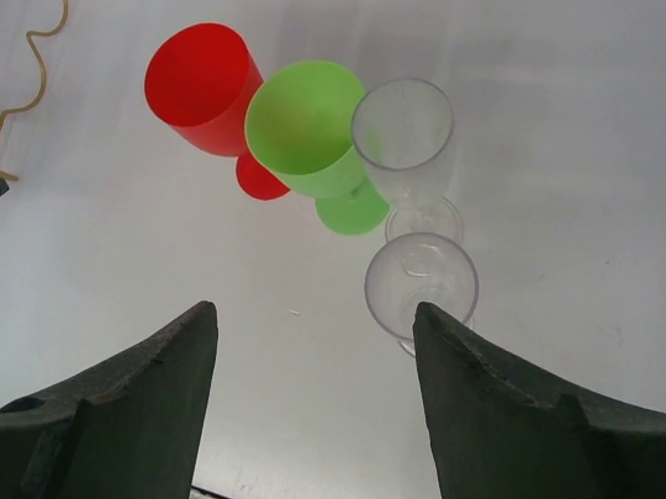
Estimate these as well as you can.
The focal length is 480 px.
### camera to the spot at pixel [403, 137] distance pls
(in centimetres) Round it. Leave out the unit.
27

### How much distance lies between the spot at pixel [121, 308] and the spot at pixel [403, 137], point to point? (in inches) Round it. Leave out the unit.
15

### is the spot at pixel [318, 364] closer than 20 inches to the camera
Yes

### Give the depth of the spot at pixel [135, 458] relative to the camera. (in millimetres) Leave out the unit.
80

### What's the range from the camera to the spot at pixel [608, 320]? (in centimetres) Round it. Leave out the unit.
40

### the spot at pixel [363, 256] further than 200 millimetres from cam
Yes

